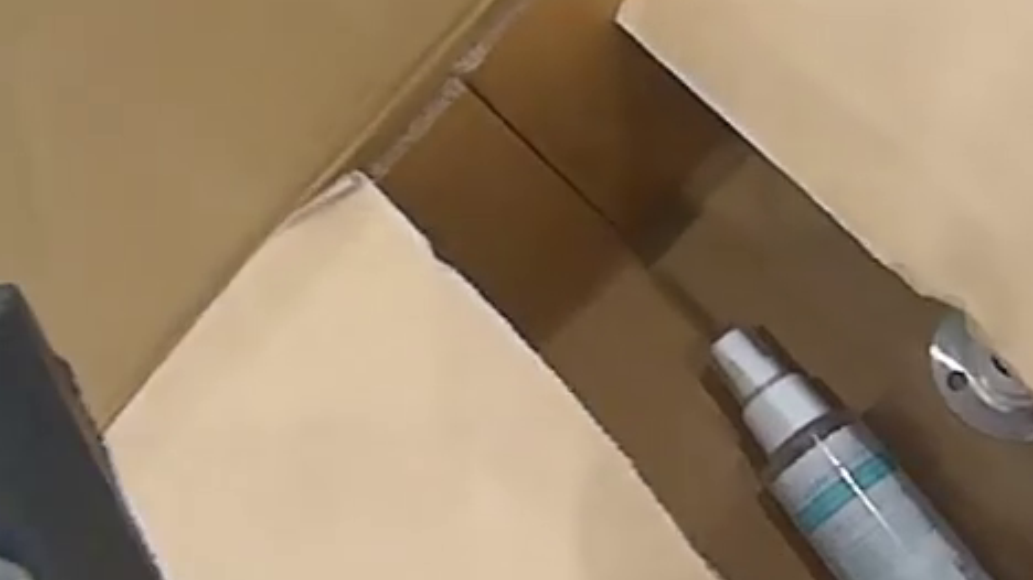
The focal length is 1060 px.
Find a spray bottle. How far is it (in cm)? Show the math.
Location: (879, 550)
Opposite edges: (807, 546), (903, 472)
Span in pixels = sqrt((903 - 807)^2 + (546 - 472)^2) = 121 px
Real span: about 3.8 cm
Distance = focal length * real span / span in pixels = 1060 * 3.8 / 121 = 33.3 cm
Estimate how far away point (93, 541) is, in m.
0.099
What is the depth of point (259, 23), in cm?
24.1
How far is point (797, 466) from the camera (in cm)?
34.2
